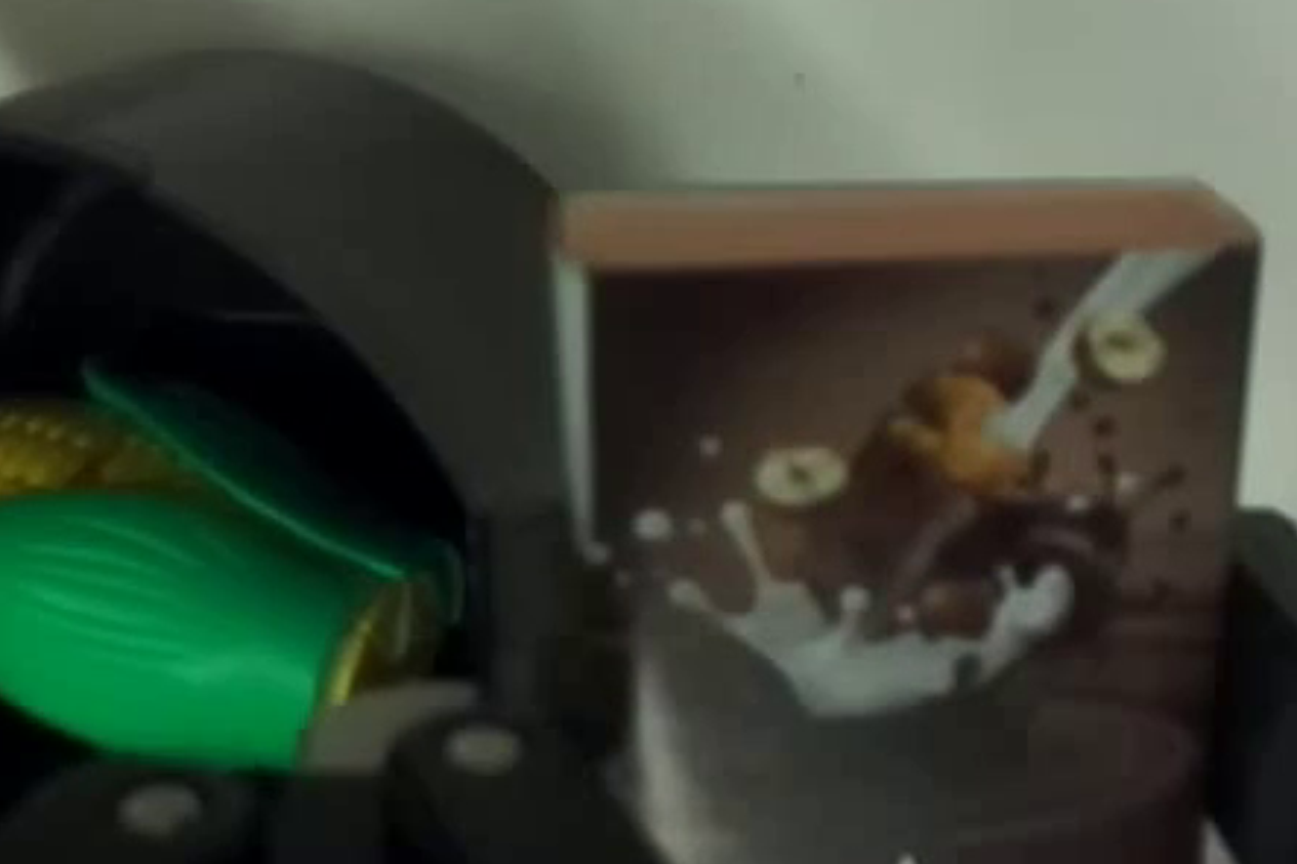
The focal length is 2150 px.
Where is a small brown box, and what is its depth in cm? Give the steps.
Location: (900, 373)
Opposite edges: (636, 656), (1213, 656)
Span in pixels = 1213 - 636 = 577 px
Actual span: about 4.0 cm
Depth = focal length * actual span / span in pixels = 2150 * 4.0 / 577 = 14.9 cm
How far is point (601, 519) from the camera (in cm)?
14.9
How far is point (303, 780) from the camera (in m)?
0.132
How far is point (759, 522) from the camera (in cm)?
14.9
